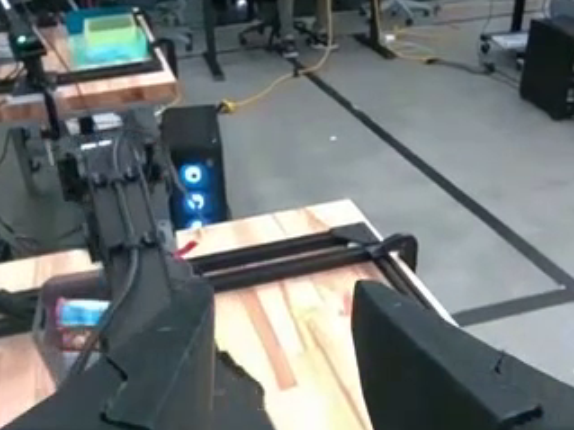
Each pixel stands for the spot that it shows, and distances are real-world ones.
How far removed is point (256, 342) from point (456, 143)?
2772 millimetres

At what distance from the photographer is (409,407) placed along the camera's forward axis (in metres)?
0.082

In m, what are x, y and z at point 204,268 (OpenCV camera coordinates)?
(-0.124, 0.079, 0.862)

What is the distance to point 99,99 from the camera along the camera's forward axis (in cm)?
165.4

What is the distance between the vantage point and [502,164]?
3053 mm

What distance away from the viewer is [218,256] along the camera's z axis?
2.902ft

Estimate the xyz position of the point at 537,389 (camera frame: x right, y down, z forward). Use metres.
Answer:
(0.028, 0.020, 0.068)

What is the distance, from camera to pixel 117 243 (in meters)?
0.365

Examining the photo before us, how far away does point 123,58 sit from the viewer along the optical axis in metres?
1.868

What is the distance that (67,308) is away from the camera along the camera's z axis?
0.734m

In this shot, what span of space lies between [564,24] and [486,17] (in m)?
2.035

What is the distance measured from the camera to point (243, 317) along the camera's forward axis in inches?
31.13

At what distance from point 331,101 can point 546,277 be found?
207.0 centimetres

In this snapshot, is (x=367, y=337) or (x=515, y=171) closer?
(x=367, y=337)

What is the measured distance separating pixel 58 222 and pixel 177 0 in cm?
245.1

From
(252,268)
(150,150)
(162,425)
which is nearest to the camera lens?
(162,425)

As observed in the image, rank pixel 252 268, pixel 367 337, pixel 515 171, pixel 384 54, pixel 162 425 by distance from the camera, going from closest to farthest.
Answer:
pixel 162 425, pixel 367 337, pixel 252 268, pixel 515 171, pixel 384 54

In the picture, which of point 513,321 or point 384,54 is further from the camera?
point 384,54

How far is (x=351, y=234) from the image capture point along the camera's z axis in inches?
36.16

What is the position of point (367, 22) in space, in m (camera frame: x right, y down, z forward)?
(0.698, -1.695, 5.211)

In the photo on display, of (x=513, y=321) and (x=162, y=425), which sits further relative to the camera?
(x=513, y=321)

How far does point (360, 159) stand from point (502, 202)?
75.9cm

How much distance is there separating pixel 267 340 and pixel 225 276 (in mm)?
138
